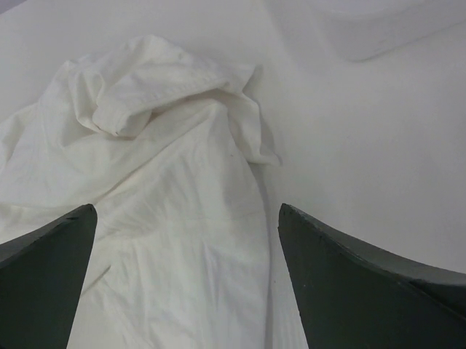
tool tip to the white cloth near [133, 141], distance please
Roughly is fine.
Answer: ~17 cm.
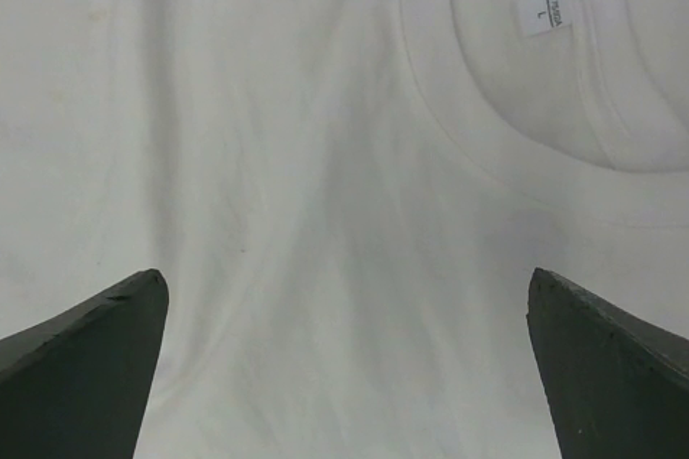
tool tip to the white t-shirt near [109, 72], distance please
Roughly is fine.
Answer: ~17 cm.
